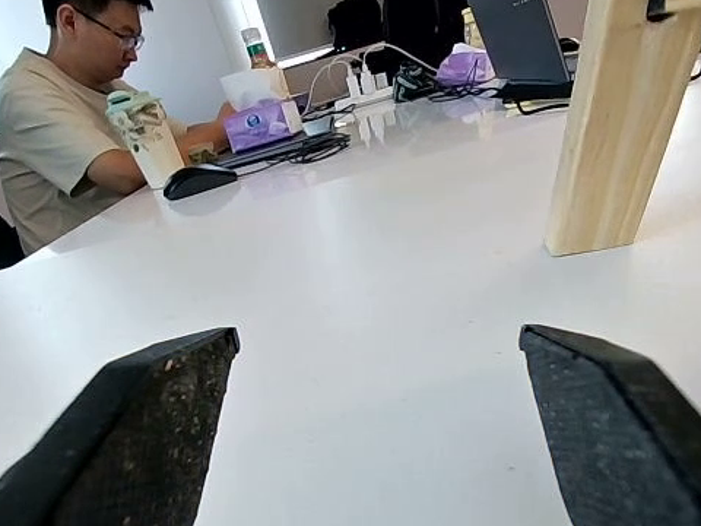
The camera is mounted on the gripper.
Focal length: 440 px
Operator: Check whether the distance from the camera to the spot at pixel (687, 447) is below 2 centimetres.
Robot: No.
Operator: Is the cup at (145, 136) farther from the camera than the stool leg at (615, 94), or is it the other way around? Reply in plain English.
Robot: The cup, it's more distant.
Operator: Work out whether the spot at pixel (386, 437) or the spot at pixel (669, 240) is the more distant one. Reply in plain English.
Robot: The spot at pixel (669, 240).
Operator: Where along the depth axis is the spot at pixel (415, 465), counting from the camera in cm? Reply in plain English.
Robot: Approximately 12.8 centimetres.
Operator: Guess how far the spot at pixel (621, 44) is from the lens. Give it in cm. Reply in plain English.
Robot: That's 15.7 centimetres.
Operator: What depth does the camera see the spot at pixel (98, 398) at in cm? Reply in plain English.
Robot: About 6.4 centimetres from the camera.
